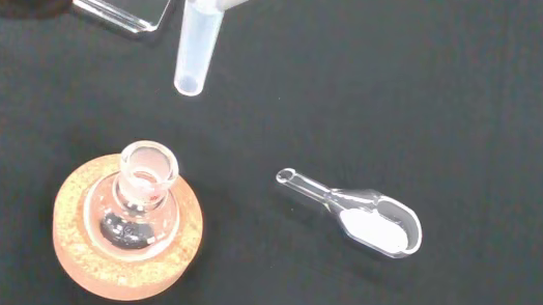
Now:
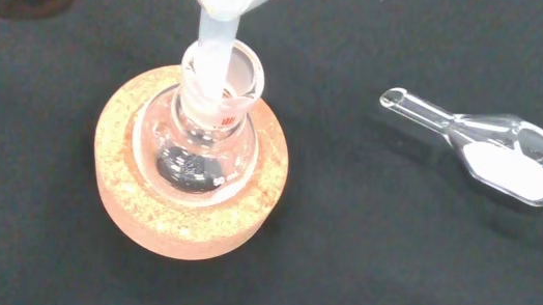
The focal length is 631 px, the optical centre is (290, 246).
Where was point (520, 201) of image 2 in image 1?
[383, 254]
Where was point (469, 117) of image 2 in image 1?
[342, 191]
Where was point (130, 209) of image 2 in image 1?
[80, 263]
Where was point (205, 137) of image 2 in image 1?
[138, 209]
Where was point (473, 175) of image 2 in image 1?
[347, 234]
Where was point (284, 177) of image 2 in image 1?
[199, 238]
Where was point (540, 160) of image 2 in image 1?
[397, 223]
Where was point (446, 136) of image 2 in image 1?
[326, 205]
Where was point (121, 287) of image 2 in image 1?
out of view
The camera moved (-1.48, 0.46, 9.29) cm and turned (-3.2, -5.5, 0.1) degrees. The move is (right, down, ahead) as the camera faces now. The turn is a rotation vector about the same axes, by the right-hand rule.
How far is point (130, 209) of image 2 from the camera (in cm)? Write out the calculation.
Match in image 1: (80, 263)
Lens distortion: small
Corrected for the turn = (80, 263) rotated by (3.2, 5.5, -0.1) degrees = (145, 228)
Parallax in y = 228 - 209 = 19 px
Pixels from centre = 228 - 246 = -18 px
Depth = (focal length × move down - pixels from centre × move ahead) / parallax = (631 × 0.46 - (-18) × 9.29) / 19 = (290.26 - (-167.22)) / 19 = 457.48 / 19 = 24.1 cm
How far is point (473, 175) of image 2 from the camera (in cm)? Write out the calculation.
Match in image 1: (347, 234)
Lens distortion: small
Corrected for the turn = (347, 234) rotated by (3.2, 5.5, -0.1) degrees = (409, 198)
Parallax in x = 409 - 473 = -64 px
Pixels from centre = 409 - 290 = 119 px
Depth = (focal length × move right - pixels from centre × move ahead) / parallax = (631 × (-1.48) - 119 × 9.29) / (-64) = (-933.88 - 1105.51) / (-64) = -2039.39 / (-64) = 31.9 cm
